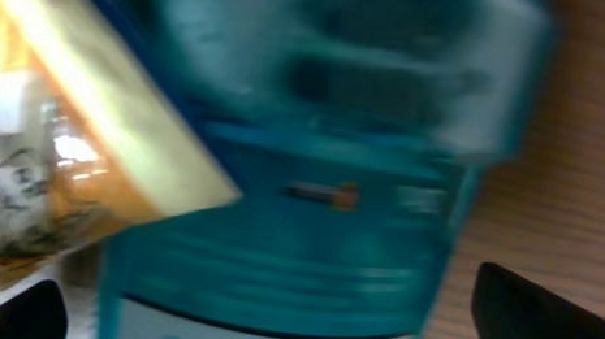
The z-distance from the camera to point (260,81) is 6.5 centimetres.
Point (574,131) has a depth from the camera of 12.1 centimetres.
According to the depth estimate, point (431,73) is 7.4 centimetres from the camera.
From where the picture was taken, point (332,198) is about 7.2 centimetres away.
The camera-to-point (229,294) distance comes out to 7.2 centimetres.
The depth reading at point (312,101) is 6.8 centimetres.
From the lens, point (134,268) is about 7.0 centimetres away.
